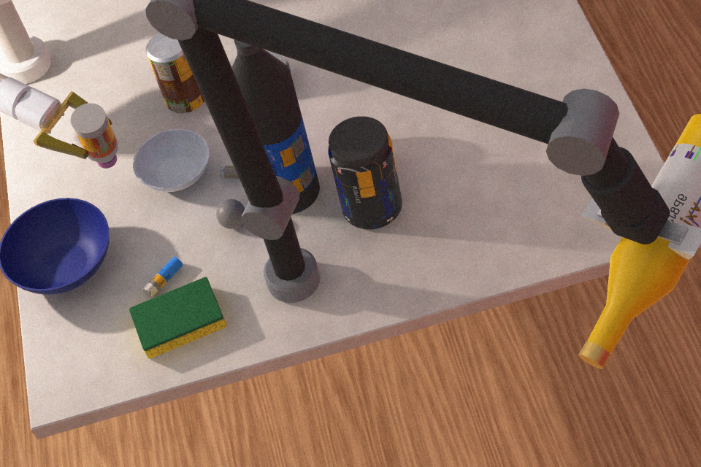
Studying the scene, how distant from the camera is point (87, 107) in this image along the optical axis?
1733 mm

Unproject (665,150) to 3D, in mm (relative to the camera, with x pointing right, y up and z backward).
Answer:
(733, 193, -2897)

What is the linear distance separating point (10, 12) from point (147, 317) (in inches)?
22.85

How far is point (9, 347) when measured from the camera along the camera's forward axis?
2.83m

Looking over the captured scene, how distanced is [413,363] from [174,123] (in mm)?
947

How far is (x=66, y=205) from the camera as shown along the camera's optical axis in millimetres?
1802

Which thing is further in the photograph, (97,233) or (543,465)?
(543,465)

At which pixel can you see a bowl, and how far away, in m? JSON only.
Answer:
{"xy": [171, 160], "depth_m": 1.879}

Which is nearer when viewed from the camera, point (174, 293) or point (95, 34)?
point (174, 293)

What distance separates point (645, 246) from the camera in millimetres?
1336

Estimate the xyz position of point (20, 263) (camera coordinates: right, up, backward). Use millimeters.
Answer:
(-473, -43, -1780)

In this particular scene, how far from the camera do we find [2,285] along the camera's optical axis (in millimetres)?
2939

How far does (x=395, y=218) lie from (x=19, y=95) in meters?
0.57

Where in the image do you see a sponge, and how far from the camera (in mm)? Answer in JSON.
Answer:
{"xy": [177, 317], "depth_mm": 1677}

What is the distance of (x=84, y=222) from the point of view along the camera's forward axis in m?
1.80

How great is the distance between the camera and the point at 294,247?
1634 mm

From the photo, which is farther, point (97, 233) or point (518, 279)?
point (97, 233)

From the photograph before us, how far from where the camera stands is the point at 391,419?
8.481 ft

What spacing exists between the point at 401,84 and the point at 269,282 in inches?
20.89
